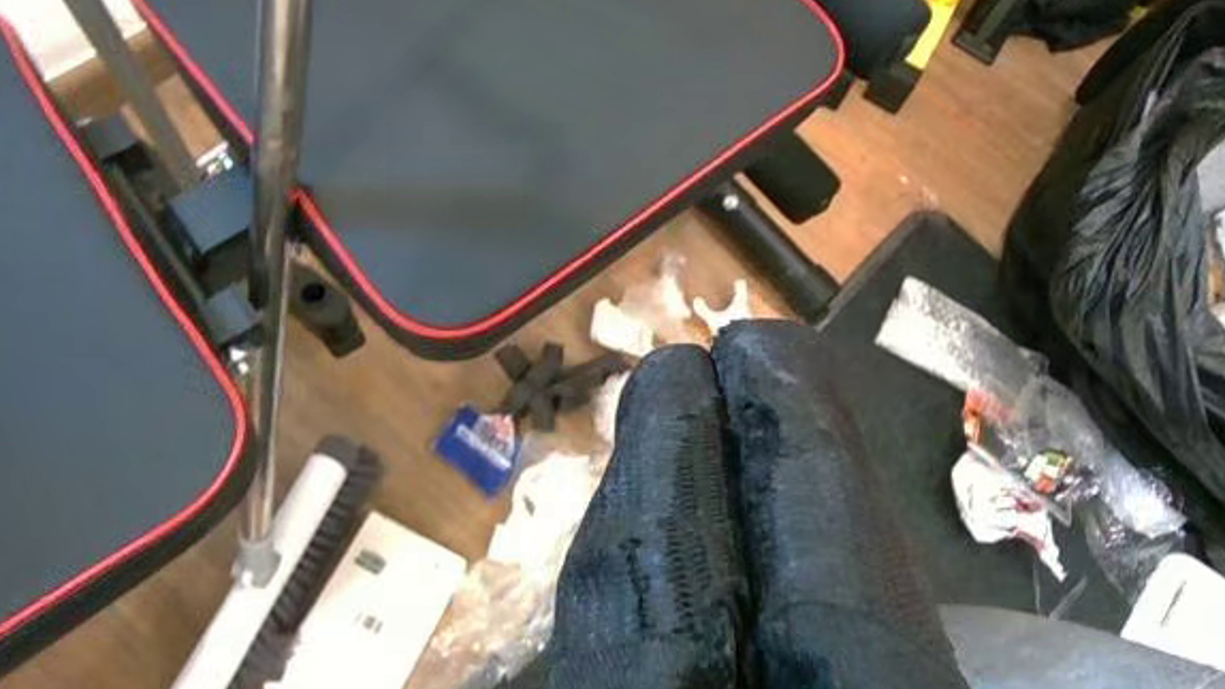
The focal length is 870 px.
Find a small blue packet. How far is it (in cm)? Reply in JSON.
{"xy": [487, 442], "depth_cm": 71.6}
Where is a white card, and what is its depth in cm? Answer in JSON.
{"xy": [372, 619], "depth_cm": 64.9}
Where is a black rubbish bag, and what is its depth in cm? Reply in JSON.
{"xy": [1202, 265], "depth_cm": 76.8}
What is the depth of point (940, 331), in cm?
88.2
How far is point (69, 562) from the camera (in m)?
0.287
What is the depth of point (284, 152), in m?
0.348
